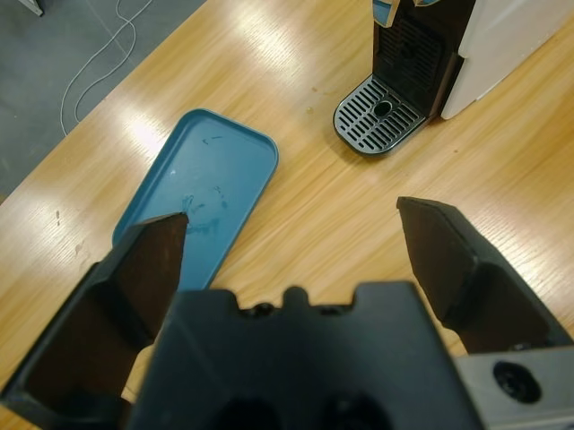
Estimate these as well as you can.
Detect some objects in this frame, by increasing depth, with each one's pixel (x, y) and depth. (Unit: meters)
1. coffee machine: [431, 59]; 0.219 m
2. blue tray: [213, 168]; 0.366 m

